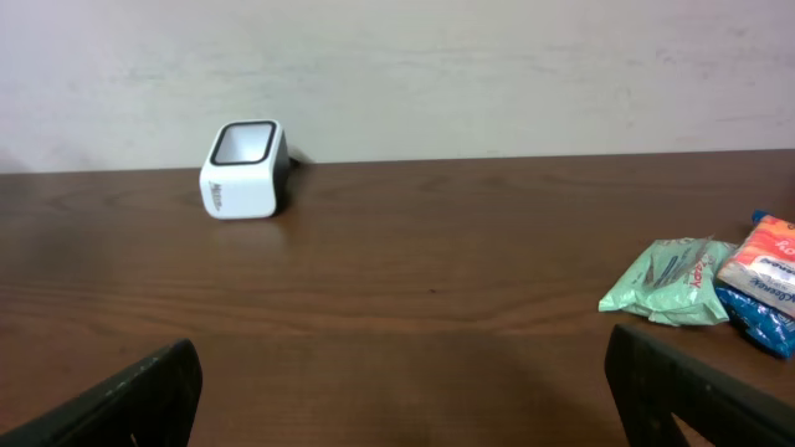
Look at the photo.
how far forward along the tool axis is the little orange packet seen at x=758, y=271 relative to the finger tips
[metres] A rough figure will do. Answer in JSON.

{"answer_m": 0.18}

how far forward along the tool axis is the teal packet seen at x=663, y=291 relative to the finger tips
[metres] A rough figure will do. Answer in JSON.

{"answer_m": 0.19}

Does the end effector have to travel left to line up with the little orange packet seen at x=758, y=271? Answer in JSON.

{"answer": false}

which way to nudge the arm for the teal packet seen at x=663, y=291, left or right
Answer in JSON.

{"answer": "right"}

